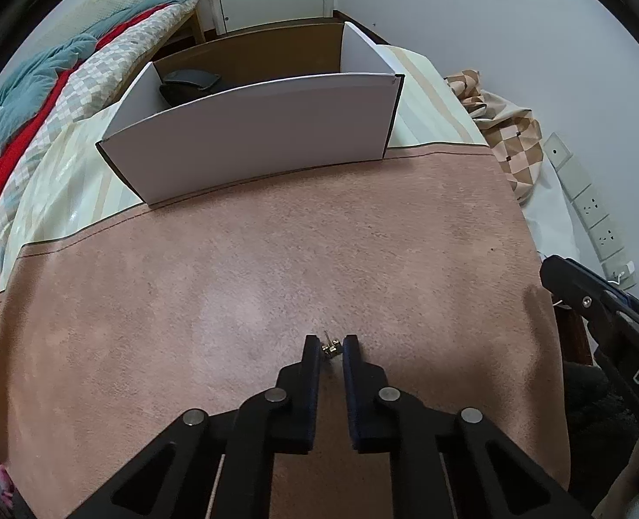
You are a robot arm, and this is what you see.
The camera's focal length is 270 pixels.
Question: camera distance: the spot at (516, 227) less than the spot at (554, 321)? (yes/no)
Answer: no

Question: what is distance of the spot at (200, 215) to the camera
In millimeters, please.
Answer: 162 mm

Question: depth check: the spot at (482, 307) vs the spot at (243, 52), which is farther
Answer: the spot at (243, 52)

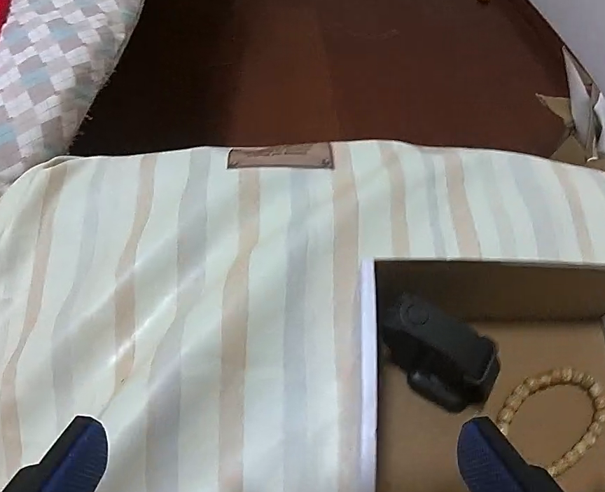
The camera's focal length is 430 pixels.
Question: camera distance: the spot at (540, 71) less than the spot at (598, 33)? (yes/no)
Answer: no

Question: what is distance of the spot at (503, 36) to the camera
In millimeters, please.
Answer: 1160 mm

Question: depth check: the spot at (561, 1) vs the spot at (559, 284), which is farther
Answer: the spot at (561, 1)

